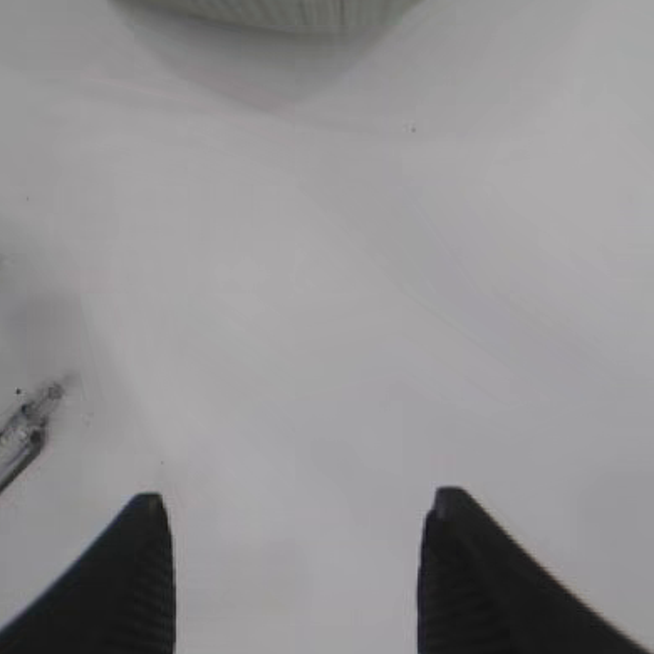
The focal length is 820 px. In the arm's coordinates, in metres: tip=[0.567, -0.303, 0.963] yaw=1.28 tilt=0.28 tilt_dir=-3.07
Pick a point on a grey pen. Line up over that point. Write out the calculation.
Grey pen: pixel (17, 445)
Going straight down, the gripper lands at: (330, 333)
Gap right in the picture: about -0.112 m
Gap up in the picture: about -0.040 m
Picture right, in the arm's axes = (cos(yaw), sin(yaw)) = (cos(1.28), sin(1.28)) = (0.287, 0.958)
Picture up, in the arm's axes = (-sin(yaw), cos(yaw)) = (-0.958, 0.287)
Move = gap right * picture right + gap up * picture up = -0.112 * (0.287, 0.958) + (-0.040) * (-0.958, 0.287) = (0.006, -0.119) m
New position = tip + move = (0.567, -0.303) + (0.006, -0.119) = (0.573, -0.422) m
Length of the move = sqrt(0.006^2 + (-0.119)^2) = 0.119 m
Already lined up (within 0.02 m)? 0.119 >= 0.02, so no
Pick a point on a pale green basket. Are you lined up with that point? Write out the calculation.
Pale green basket: pixel (279, 0)
Going straight down, the gripper lands at: (330, 333)
Gap right in the picture: about -0.012 m
Gap up in the picture: about 0.097 m
Picture right, in the arm's axes = (cos(yaw), sin(yaw)) = (cos(1.28), sin(1.28)) = (0.287, 0.958)
Picture up, in the arm's axes = (-sin(yaw), cos(yaw)) = (-0.958, 0.287)
Move = gap right * picture right + gap up * picture up = -0.012 * (0.287, 0.958) + 0.097 * (-0.958, 0.287) = (-0.096, 0.016) m
New position = tip + move = (0.567, -0.303) + (-0.096, 0.016) = (0.471, -0.287) m
Length of the move = sqrt((-0.096)^2 + 0.016^2) = 0.097 m
Lined up (within 0.02 m)? 0.097 >= 0.02, so no
